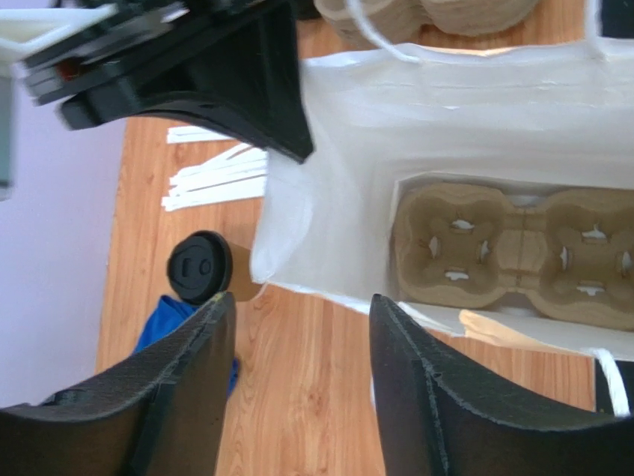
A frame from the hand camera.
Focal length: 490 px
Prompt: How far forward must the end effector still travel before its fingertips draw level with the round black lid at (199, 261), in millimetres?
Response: Looks like 254mm.

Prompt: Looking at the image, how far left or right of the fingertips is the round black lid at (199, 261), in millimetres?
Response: About 119mm left, I think.

